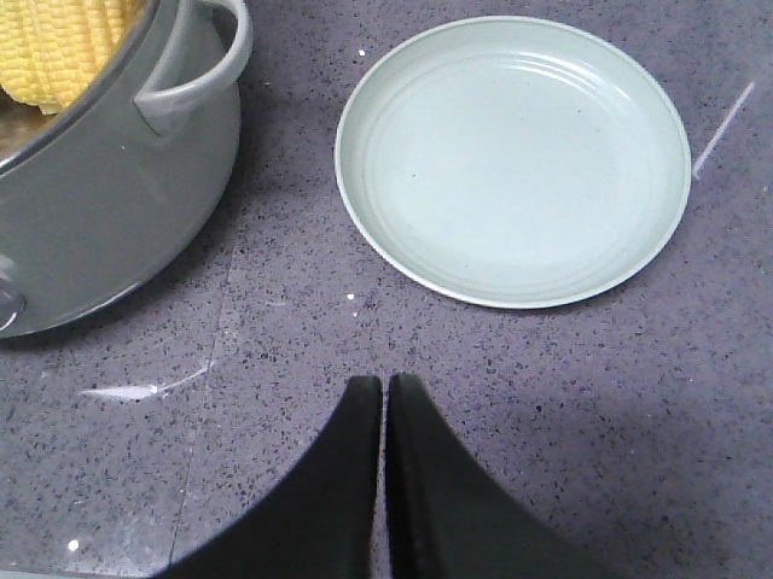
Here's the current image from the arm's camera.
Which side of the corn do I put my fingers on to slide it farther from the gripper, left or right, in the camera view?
right
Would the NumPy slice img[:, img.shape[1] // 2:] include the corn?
no
